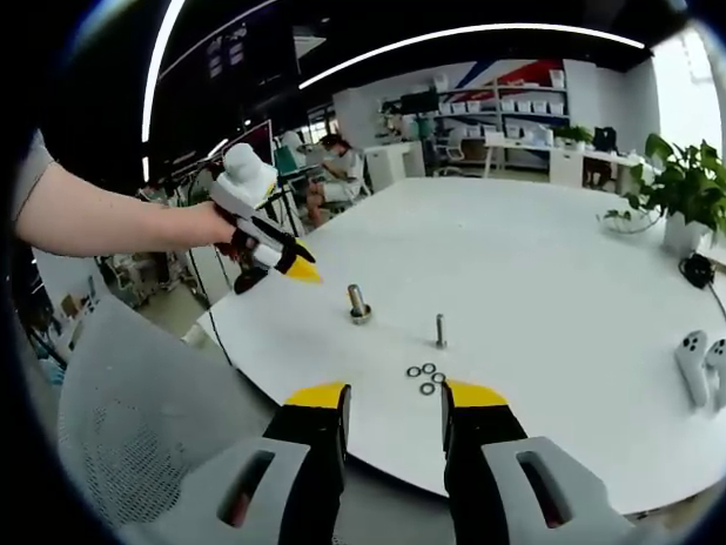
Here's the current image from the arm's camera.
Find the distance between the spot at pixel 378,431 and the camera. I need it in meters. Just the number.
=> 0.244
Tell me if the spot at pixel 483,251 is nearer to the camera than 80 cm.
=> yes
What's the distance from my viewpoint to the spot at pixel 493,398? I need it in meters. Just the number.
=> 0.079
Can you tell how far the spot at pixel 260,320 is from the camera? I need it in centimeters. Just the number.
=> 49.0
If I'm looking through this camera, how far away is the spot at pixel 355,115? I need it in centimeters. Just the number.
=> 554.4
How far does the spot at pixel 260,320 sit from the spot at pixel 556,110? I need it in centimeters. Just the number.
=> 567.9
